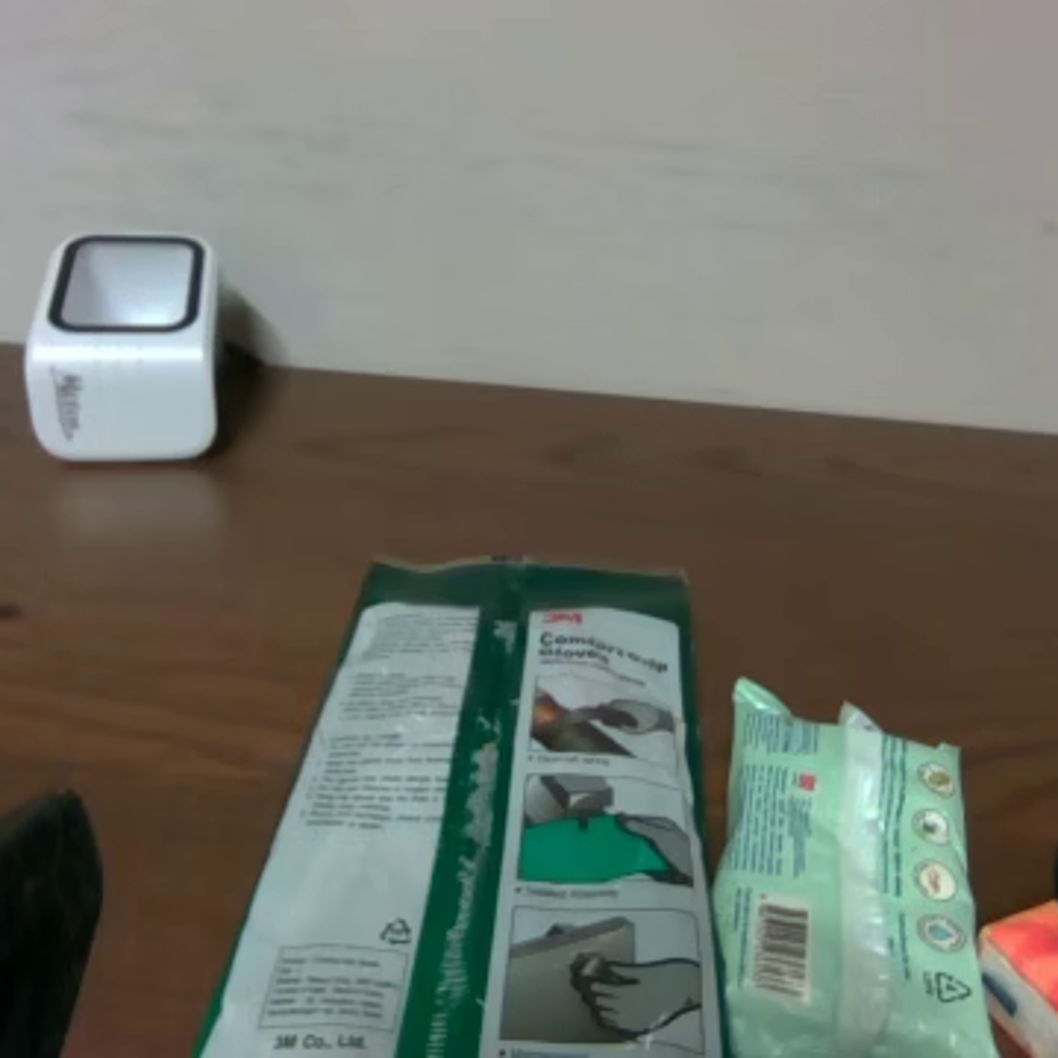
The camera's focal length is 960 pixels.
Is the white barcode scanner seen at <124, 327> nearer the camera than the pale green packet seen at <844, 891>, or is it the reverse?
The pale green packet.
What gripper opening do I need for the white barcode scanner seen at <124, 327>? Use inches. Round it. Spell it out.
Three inches.
